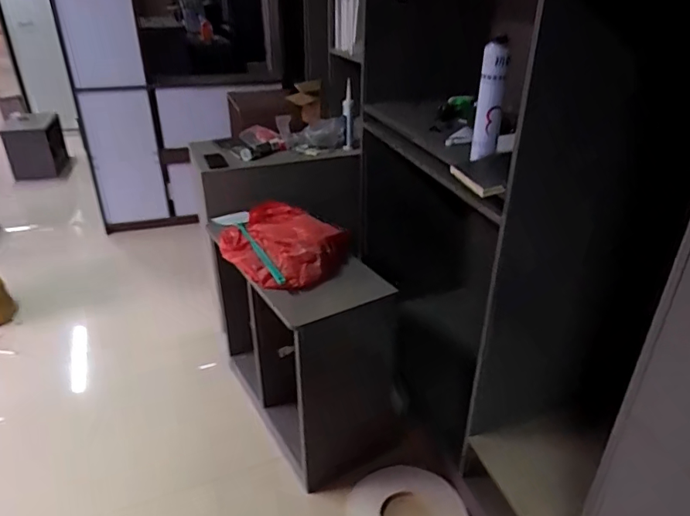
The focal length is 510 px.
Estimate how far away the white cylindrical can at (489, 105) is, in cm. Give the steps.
Edges: (498, 36), (482, 158)
Actual span ~ 32.2 cm
Span in the image = sqrt((498 - 482)**2 + (158 - 36)**2) = 123 px
Distance = focal length * actual span / span in the image = 510 * 32.2 / 123 = 133.5 cm
